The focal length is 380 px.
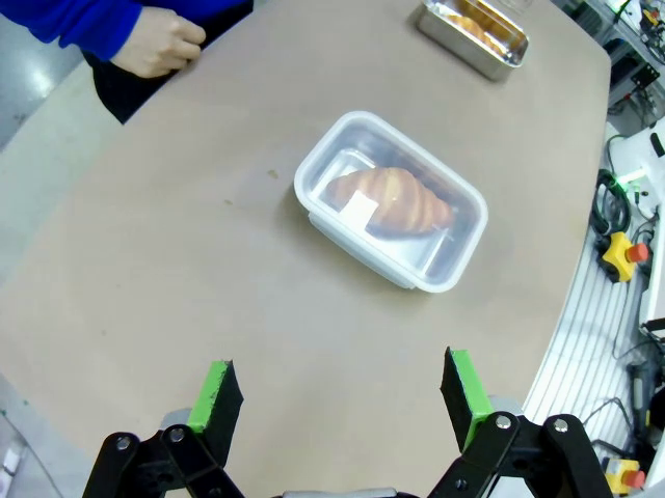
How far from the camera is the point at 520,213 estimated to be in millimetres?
470

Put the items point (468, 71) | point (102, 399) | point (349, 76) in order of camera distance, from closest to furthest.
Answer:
point (102, 399) < point (349, 76) < point (468, 71)

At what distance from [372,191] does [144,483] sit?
1.123 ft

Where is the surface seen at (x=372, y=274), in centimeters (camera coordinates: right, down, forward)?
(4.3, 2.1, 40.6)

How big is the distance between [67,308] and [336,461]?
326 millimetres

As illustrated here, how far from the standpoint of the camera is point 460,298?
1.383 ft

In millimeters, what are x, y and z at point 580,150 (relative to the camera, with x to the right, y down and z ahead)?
(427, -179, 537)

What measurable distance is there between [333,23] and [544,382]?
2.240 ft

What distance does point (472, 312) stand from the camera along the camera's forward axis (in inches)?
16.55

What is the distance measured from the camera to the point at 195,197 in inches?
15.16

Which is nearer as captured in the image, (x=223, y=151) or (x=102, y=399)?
(x=102, y=399)

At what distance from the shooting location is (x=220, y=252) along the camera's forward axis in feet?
1.239

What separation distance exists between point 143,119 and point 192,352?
0.903ft

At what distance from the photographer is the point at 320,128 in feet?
1.429

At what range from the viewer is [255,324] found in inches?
14.50

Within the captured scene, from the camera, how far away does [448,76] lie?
19.80 inches

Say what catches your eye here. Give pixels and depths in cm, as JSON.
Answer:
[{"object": "lidded tub", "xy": [394, 200], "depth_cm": 38.5}]

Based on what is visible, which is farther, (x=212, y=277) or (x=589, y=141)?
(x=589, y=141)
